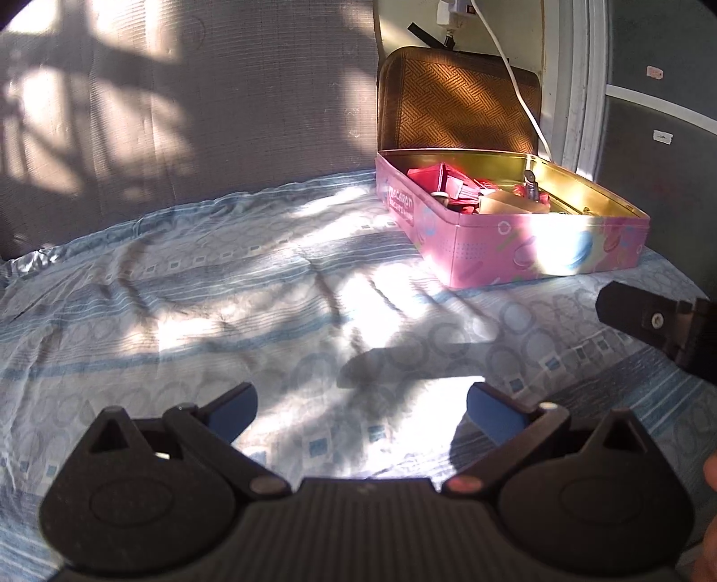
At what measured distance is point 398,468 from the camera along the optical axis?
0.159 metres

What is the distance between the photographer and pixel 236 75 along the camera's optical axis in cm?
37.5

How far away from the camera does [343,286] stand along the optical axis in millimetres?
290

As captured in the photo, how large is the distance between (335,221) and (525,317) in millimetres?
268

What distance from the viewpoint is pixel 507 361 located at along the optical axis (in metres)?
0.218

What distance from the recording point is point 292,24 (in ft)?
1.153

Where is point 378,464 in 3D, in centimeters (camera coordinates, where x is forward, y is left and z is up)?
(16.1, -0.7, -8.2)

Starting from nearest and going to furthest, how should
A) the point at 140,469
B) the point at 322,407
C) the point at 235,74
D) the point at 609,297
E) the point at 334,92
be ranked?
the point at 140,469
the point at 609,297
the point at 322,407
the point at 235,74
the point at 334,92

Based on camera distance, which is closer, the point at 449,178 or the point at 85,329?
the point at 85,329

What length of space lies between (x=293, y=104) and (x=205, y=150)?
152 millimetres

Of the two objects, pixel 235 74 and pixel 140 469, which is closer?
pixel 140 469

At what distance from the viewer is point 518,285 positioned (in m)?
0.293

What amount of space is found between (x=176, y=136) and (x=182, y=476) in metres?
0.515

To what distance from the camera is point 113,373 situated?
20.6cm

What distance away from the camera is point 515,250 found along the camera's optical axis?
0.899ft

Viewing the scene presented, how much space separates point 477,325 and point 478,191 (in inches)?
8.48

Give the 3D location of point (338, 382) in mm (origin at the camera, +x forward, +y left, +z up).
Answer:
(206, 18, -47)

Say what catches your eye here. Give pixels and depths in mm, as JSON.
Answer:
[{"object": "bedsheet", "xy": [179, 287], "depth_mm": 304}, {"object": "pink tin", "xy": [529, 251], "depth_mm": 278}]
